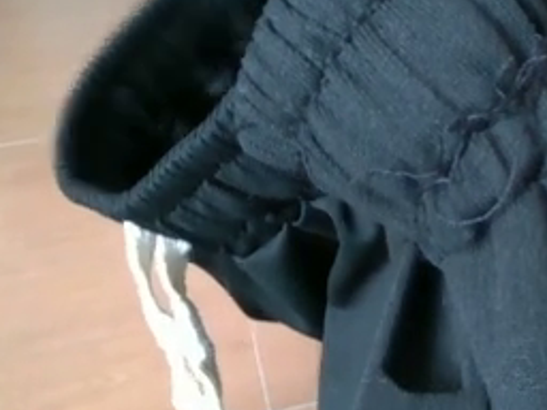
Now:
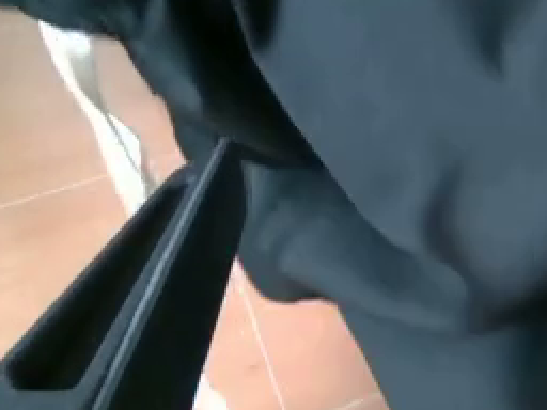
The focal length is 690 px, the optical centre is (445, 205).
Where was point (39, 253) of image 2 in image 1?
[37, 198]
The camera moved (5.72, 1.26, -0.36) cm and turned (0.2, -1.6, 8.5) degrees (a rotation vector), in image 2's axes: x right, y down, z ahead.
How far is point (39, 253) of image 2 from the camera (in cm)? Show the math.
Match in image 1: (37, 198)
Lens distortion: too large to triangulate
Depth ≈ 143.8 cm
